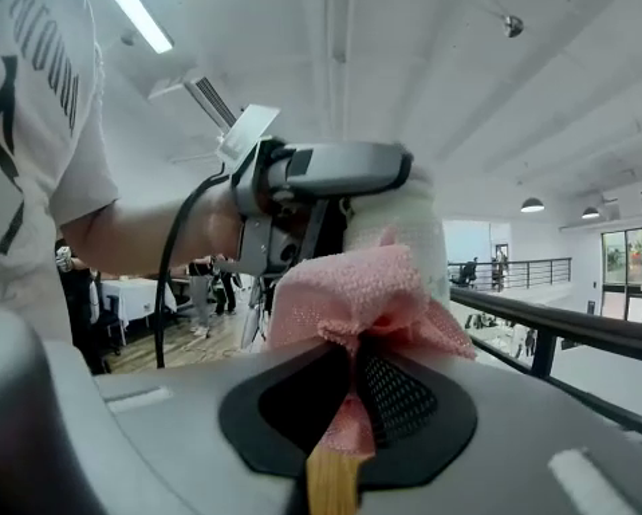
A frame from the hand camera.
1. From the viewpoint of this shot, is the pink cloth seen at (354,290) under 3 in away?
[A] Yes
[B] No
B
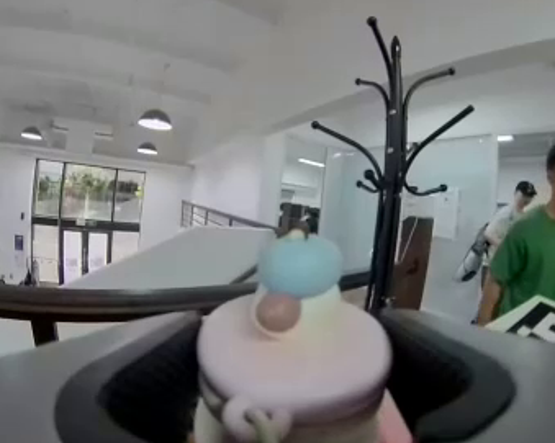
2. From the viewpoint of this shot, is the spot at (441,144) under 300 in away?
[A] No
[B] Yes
B
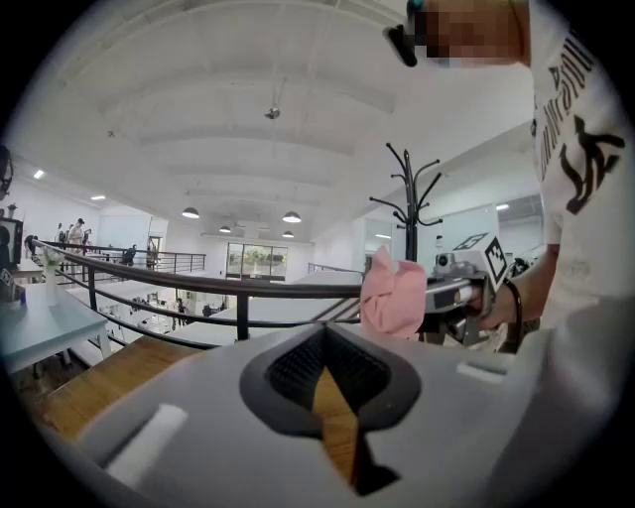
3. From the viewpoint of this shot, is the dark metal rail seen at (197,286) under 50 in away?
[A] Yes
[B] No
A
